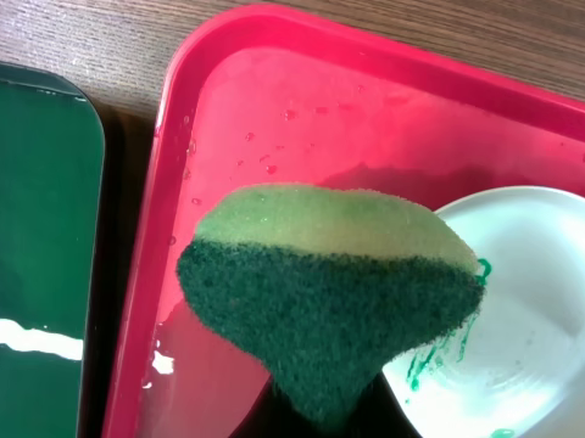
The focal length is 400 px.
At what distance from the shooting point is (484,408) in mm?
235

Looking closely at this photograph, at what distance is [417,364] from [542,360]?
8.2cm

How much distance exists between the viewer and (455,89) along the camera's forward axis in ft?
0.64

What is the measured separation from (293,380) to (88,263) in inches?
7.12

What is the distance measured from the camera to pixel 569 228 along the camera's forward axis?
0.653 feet

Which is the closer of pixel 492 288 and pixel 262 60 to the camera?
pixel 262 60

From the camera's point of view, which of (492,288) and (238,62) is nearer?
(238,62)

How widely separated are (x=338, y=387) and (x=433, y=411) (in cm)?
20.4

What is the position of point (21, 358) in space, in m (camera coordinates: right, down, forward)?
(-0.143, 0.074, 0.223)

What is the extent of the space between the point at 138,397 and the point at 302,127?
6.88 inches

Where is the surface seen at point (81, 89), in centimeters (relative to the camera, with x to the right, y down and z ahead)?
(-9.4, -5.8, 18.7)

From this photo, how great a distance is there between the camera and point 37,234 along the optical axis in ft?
0.69

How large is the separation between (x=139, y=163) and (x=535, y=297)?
0.760 ft

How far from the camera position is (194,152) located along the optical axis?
0.20 metres

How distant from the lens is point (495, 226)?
204 mm

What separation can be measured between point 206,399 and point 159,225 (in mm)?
107

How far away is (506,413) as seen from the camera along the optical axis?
0.772ft

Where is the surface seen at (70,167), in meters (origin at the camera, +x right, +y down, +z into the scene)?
(-0.108, -0.025, 0.204)

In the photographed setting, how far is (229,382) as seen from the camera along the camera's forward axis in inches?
9.07

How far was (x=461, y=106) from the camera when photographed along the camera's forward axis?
0.20 m
